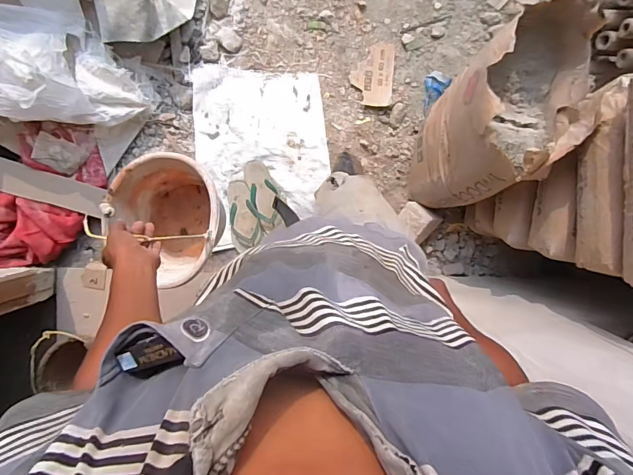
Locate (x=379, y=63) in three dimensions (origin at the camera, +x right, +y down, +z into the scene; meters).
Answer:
(0.214, -0.583, 1.332)

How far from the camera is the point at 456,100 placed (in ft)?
3.317

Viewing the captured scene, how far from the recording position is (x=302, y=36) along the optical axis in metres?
1.340

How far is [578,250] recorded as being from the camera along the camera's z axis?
0.772 m

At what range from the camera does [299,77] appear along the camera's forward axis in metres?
1.331

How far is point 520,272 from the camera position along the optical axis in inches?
49.78

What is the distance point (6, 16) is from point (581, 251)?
147.9cm

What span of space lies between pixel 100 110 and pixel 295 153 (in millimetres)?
598

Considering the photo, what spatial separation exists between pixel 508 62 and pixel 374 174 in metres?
0.538

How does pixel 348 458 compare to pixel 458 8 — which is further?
pixel 458 8

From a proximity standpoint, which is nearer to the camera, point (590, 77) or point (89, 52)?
point (590, 77)

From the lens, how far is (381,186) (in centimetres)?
134.8

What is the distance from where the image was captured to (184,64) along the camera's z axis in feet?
4.368

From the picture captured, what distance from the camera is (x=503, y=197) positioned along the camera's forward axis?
1019 mm

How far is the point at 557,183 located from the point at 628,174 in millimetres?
193

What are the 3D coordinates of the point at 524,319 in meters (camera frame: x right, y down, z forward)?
(0.449, 0.176, 0.856)

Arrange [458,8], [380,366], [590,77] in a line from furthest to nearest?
[458,8] > [590,77] > [380,366]

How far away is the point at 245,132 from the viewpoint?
1.326m

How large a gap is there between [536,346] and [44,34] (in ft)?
4.562

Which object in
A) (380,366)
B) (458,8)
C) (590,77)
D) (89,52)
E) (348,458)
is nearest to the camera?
(348,458)

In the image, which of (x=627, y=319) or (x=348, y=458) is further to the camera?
(x=627, y=319)

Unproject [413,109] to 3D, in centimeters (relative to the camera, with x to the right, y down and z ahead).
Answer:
(32.7, -42.9, 132.9)

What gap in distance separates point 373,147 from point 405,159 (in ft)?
0.381
